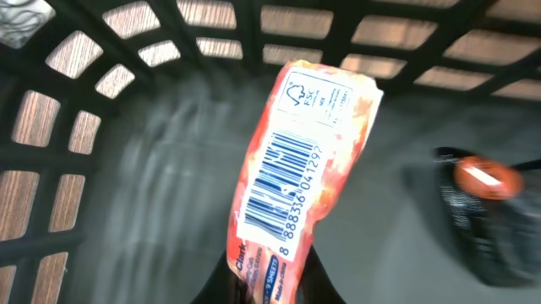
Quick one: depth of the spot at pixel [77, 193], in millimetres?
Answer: 129 millimetres
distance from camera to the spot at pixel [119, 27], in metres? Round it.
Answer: 0.11 metres
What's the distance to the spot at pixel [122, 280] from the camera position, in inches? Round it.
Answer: 5 inches
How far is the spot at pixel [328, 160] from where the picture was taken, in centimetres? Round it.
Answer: 7 centimetres
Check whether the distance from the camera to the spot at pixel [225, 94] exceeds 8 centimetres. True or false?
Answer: true
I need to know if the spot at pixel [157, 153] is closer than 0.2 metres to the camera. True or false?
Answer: true
